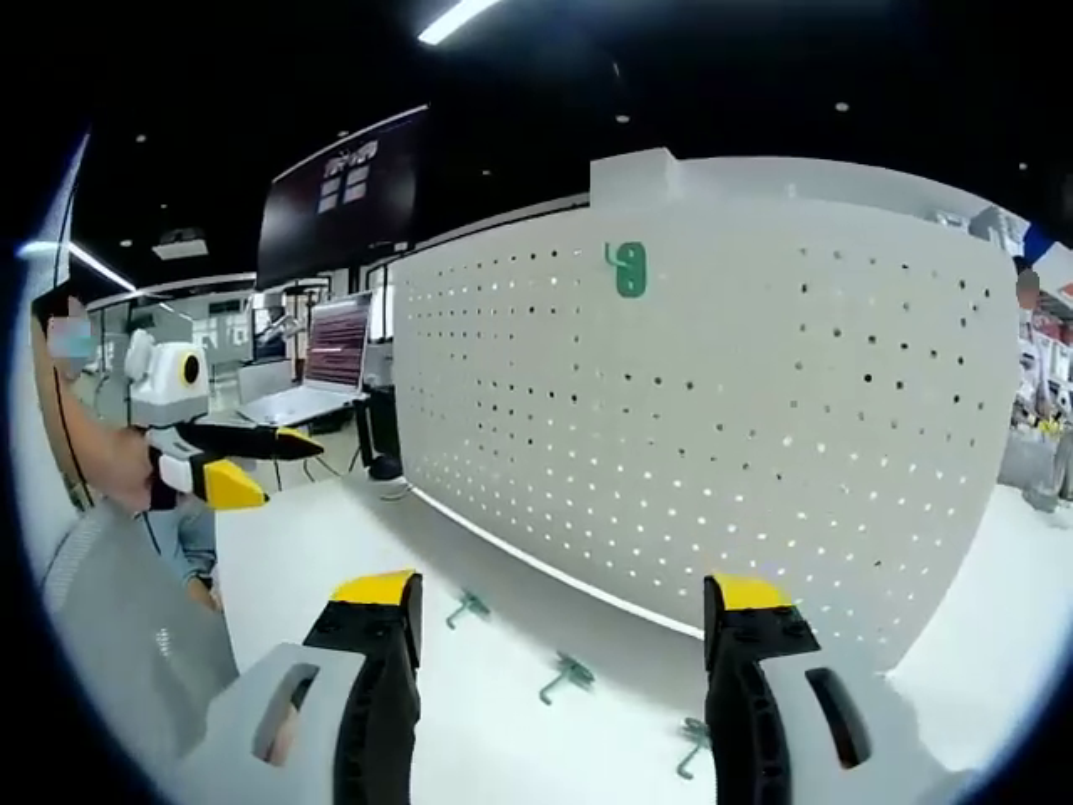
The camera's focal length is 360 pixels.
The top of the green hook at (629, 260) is 13.1 inches above the table.
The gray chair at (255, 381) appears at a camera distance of 119.5 inches.
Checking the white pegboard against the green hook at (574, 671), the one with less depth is the white pegboard.
